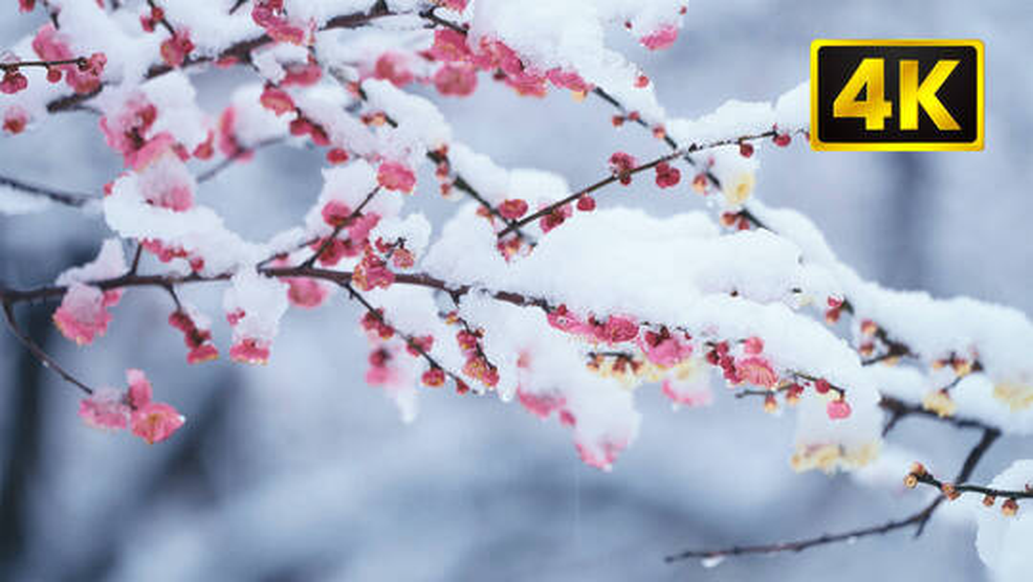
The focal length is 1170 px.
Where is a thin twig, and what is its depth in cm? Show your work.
Position in the image: (852, 533)
Opposite edges: (664, 559), (997, 433)
Apparent size = √((997 − 664)² + (559 − 433)²) = 356 px
Real size ≈ 12.0 cm
Distance = focal length × real size / apparent size = 1170 × 12.0 / 356 = 39.4 cm
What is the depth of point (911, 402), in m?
0.411
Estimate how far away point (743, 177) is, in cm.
36.7
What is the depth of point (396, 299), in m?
0.358
